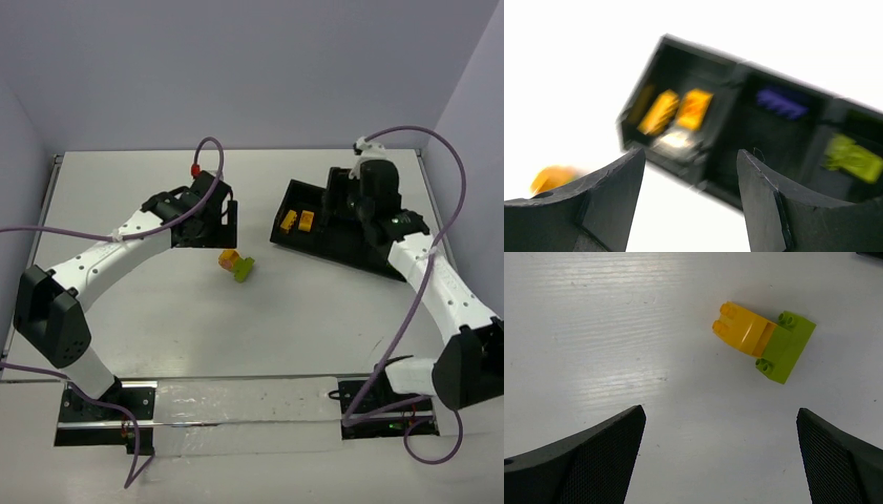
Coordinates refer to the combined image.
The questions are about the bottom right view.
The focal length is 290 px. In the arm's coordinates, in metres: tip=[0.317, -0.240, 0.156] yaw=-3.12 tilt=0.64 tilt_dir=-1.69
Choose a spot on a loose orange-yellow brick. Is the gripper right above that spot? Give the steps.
Loose orange-yellow brick: pixel (739, 331)
Going straight down, the gripper lands at: (711, 360)
Gap right in the image ≈ 0.021 m
Gap up in the image ≈ 0.034 m
Image right, in the arm's axes = (cos(yaw), sin(yaw)) = (cos(-3.12), sin(-3.12)) = (-1.000, -0.022)
Image up, in the arm's axes = (-sin(yaw), cos(yaw)) = (0.022, -1.000)
Move = gap right × image right + gap up × image up = 0.021 × (-1.000, -0.022) + 0.034 × (0.022, -1.000) = (-0.020, -0.034) m
Target = tip + move = (0.317, -0.240) + (-0.020, -0.034) = (0.297, -0.274) m
Length of the move = √((-0.020)² + (-0.034)²) = 0.039 m
Lined up (within 0.02 m)? 0.039 ≥ 0.02, so no
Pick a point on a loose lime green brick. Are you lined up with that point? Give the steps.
Loose lime green brick: pixel (786, 347)
Going straight down, the gripper lands at: (711, 360)
Gap right in the image ≈ 0.066 m
Gap up in the image ≈ 0.018 m
Image right, in the arm's axes = (cos(yaw), sin(yaw)) = (cos(-3.12), sin(-3.12)) = (-1.000, -0.022)
Image up, in the arm's axes = (-sin(yaw), cos(yaw)) = (0.022, -1.000)
Move = gap right × image right + gap up × image up = 0.066 × (-1.000, -0.022) + 0.018 × (0.022, -1.000) = (-0.066, -0.019) m
Target = tip + move = (0.317, -0.240) + (-0.066, -0.019) = (0.251, -0.259) m
Length of the move = √((-0.066)² + (-0.019)²) = 0.069 m
Lined up (within 0.02 m)? 0.069 ≥ 0.02, so no
